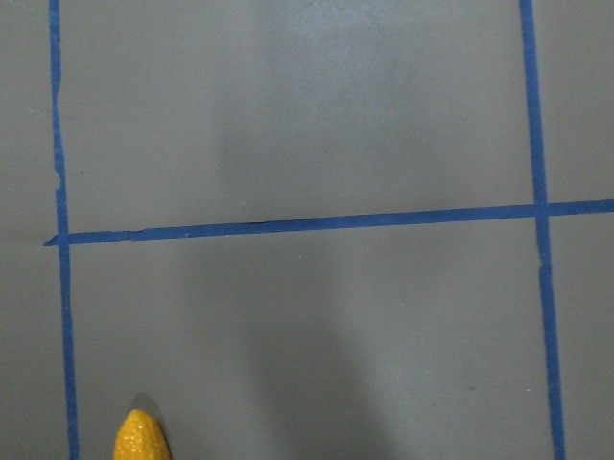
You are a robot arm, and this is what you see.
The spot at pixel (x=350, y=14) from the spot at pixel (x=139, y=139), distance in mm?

207 millimetres

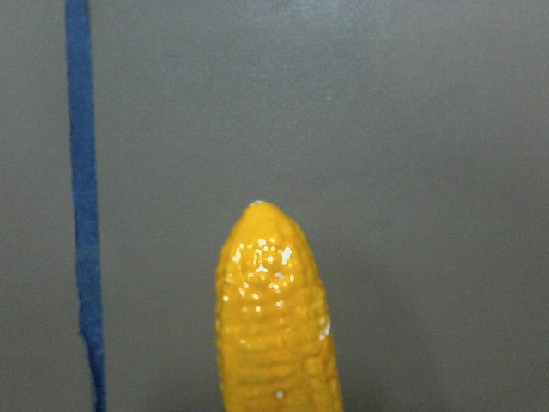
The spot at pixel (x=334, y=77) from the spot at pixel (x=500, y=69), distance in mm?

64 millimetres

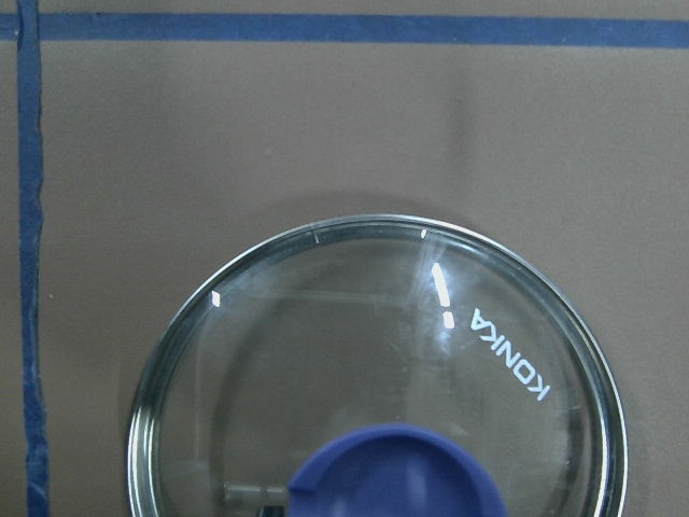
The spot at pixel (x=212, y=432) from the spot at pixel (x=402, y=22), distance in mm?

169 millimetres

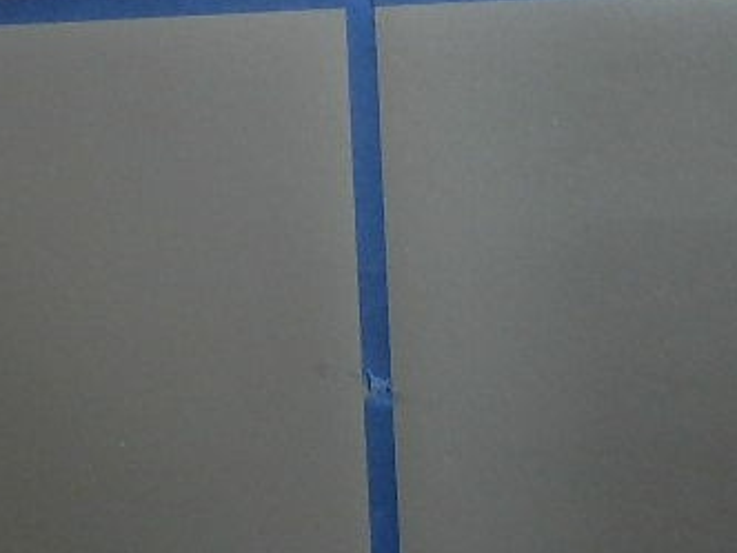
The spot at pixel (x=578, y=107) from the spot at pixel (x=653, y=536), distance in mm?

149 millimetres

